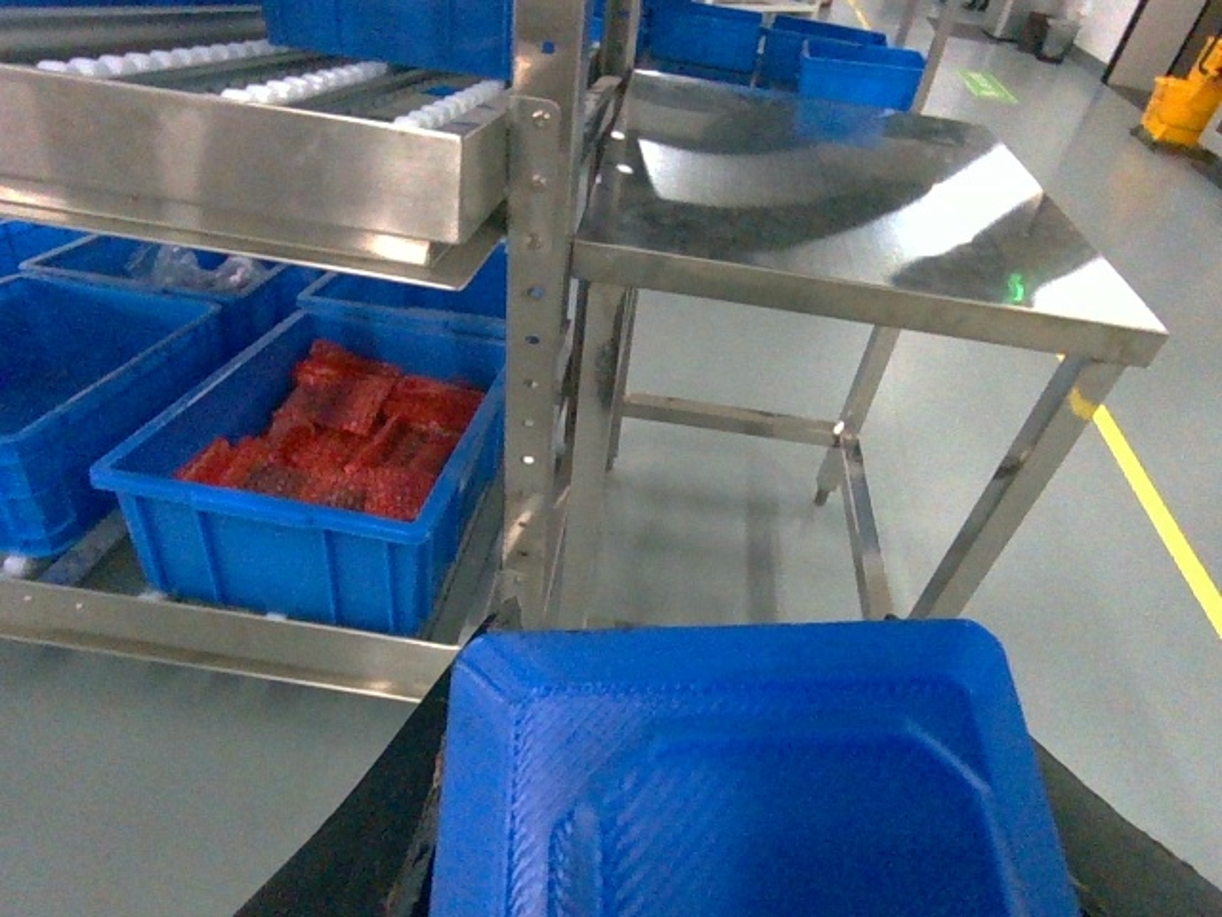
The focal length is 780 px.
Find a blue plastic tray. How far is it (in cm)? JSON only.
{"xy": [816, 768], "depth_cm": 6.1}
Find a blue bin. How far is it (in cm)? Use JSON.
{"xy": [325, 564], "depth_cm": 80.3}
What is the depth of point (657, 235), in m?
0.729
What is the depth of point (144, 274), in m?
1.356
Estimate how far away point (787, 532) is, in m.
1.597
